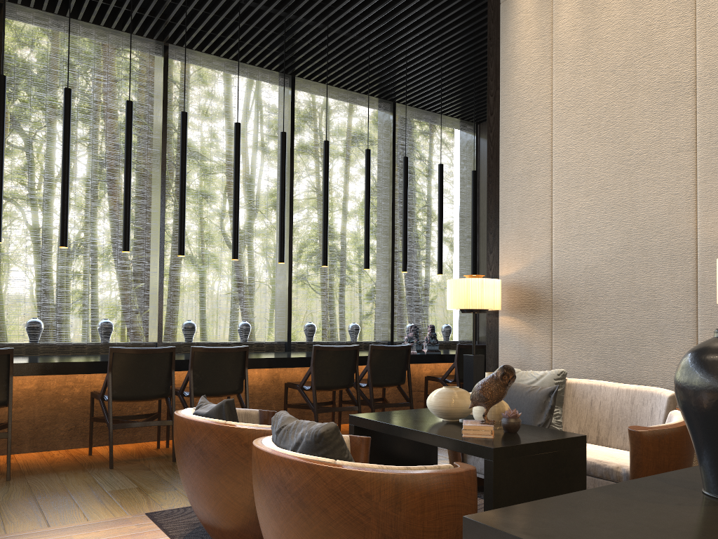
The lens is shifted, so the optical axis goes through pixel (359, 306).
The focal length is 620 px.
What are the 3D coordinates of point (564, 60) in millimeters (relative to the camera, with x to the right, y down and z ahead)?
(1353, -1618, 4094)

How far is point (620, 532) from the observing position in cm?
143

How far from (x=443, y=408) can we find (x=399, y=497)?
4.24 feet

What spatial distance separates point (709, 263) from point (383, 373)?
2.97 metres

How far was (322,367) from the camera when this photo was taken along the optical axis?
525cm

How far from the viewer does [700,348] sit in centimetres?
176

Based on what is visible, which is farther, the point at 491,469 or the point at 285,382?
the point at 285,382

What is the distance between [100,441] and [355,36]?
4616mm

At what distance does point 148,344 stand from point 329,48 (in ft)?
12.1

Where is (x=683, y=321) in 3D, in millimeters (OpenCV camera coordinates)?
(1768, 81, 3385)

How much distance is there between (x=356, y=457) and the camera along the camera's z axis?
2.47m

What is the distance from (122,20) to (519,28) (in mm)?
4090

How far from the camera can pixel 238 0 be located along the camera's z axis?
564cm

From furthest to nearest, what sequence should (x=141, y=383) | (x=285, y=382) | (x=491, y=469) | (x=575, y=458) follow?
1. (x=285, y=382)
2. (x=141, y=383)
3. (x=575, y=458)
4. (x=491, y=469)

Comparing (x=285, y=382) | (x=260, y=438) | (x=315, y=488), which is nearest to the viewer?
(x=315, y=488)

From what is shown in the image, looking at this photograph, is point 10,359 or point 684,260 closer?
point 684,260

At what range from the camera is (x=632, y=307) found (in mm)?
3640

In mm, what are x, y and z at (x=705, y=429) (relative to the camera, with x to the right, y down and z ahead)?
(956, 341, 1715)

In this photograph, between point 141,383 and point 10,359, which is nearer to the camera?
point 10,359

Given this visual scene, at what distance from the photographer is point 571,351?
3.99 meters

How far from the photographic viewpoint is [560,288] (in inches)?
160

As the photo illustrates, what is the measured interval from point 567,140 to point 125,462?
376cm

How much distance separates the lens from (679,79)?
11.3 ft
